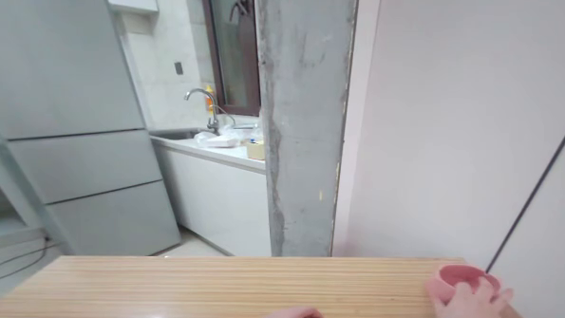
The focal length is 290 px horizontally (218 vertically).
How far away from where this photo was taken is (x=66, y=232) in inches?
53.79

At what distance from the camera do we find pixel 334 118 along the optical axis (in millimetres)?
674

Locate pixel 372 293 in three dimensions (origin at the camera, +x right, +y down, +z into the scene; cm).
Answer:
(15.8, 30.2, 44.7)

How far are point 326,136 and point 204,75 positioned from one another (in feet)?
5.790

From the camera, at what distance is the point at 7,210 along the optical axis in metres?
2.226

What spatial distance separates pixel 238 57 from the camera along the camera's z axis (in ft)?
6.991

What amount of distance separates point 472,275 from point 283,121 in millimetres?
608

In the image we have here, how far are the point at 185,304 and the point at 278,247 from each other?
0.559 m

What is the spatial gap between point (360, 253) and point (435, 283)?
1.222 feet

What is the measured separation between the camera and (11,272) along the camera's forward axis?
1637 millimetres

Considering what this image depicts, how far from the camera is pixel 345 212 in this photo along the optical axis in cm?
78.8

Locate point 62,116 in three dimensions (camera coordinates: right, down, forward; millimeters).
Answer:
(-859, -201, 1283)

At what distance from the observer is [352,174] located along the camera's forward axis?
29.30 inches

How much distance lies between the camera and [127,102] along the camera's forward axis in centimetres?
142.3

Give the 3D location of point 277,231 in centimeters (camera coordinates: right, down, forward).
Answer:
(-1.7, 31.5, 94.2)

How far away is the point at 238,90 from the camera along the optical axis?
7.505 ft
